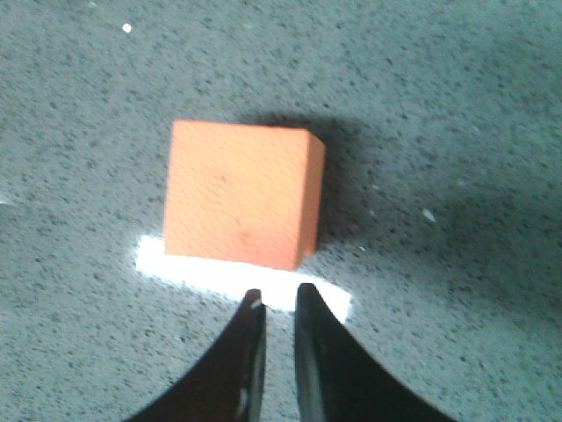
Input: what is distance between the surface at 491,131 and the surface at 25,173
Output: approx. 27.1 cm
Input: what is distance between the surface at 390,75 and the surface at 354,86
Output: approx. 1.9 cm
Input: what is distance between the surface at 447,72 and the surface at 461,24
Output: approx. 2.5 cm
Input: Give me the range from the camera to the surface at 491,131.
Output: approx. 21.6 cm
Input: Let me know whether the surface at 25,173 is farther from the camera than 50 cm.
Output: no
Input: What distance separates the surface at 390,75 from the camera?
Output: approx. 22.6 cm
